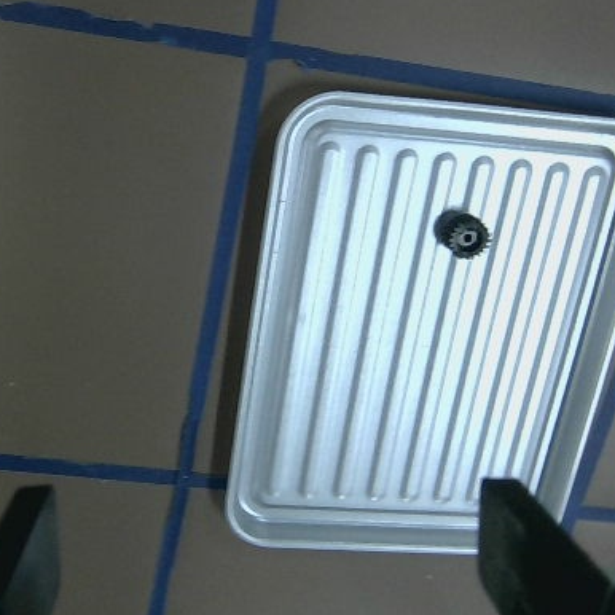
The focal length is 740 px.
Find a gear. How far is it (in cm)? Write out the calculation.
Location: (462, 231)
Endpoints: (442, 213), (480, 250)
Size in the image = √((480 − 442)² + (250 − 213)²) = 53 px
Real size ≈ 2.7 cm
Depth = focal length × real size / size in the image = 740 × 2.7 / 53 = 37.7 cm
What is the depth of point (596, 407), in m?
0.43
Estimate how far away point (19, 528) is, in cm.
12.9
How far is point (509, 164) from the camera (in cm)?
37.9
